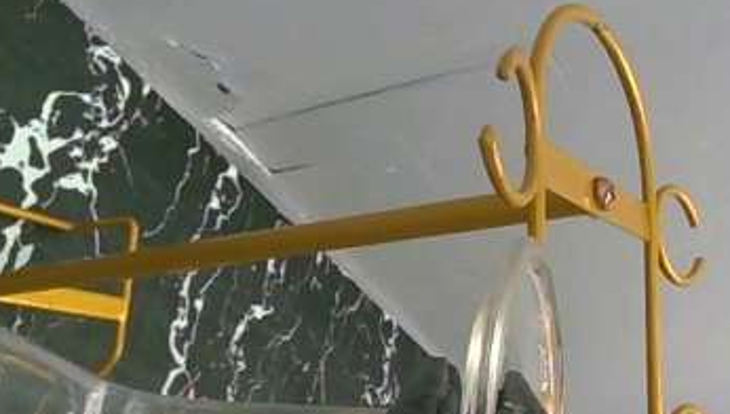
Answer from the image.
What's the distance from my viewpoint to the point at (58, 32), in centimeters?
53.2 centimetres
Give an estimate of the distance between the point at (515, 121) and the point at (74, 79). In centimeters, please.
25.6 centimetres
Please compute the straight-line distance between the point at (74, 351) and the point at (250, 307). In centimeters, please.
14.3 centimetres
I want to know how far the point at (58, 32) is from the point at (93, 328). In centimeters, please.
16.3 centimetres
